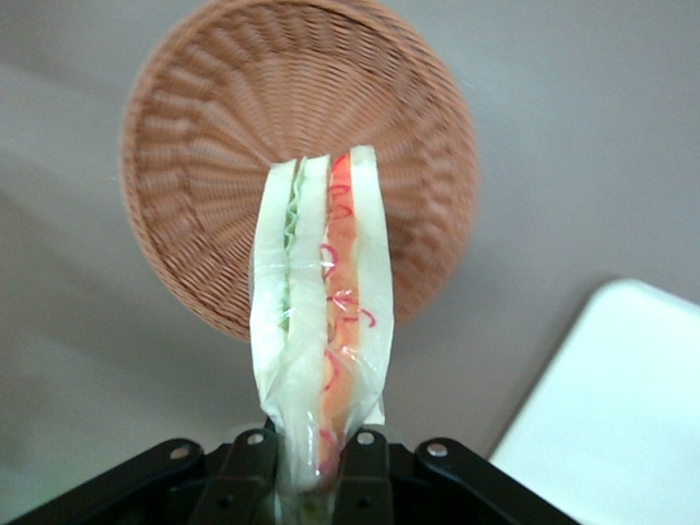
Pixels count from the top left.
Prompt: What is the depth value of the sandwich seen at [322, 295]?
(a) 3 cm
(b) 2 cm
(c) 7 cm
(d) 14 cm
Response: d

Prompt: Which is the more distant of pixel [385, 237] and the empty basket seen at [208, 142]?
(a) the empty basket seen at [208, 142]
(b) pixel [385, 237]
Response: a

Prompt: What distance is the tray seen at [618, 416] from the camera at?
(a) 71 cm
(b) 42 cm
Response: b

Prompt: Find the depth of pixel [283, 405].
(a) 13 cm
(b) 25 cm
(c) 50 cm
Response: a

Prompt: Which is further off, pixel [626, 190] or pixel [185, 350]?
(a) pixel [185, 350]
(b) pixel [626, 190]
Response: a

